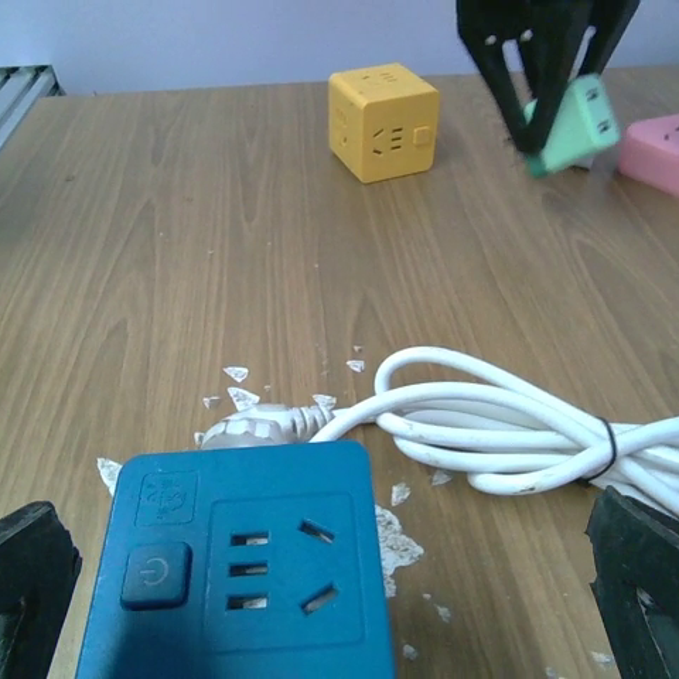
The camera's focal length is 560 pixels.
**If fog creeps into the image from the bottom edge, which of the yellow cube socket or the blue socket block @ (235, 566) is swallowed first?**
the blue socket block

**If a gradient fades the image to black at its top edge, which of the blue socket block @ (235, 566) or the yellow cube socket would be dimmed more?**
the yellow cube socket

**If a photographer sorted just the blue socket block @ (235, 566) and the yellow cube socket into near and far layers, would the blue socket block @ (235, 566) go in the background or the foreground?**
the foreground

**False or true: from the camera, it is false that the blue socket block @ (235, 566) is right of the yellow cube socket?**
true

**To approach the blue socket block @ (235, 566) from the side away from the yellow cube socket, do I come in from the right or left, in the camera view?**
left

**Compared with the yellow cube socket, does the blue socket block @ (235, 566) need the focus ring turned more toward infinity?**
no

